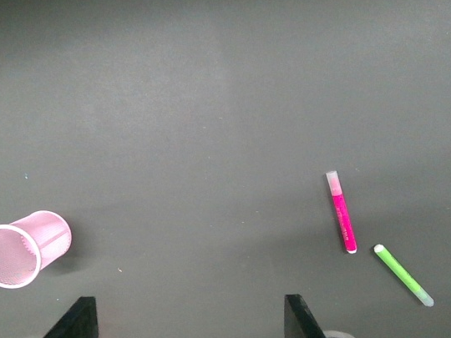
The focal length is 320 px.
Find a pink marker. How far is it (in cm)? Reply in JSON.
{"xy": [344, 219], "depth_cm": 49.1}
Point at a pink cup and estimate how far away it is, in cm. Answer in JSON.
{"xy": [12, 253], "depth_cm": 48.5}
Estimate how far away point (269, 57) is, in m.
0.458
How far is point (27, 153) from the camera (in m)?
0.500
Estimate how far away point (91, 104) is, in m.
0.482
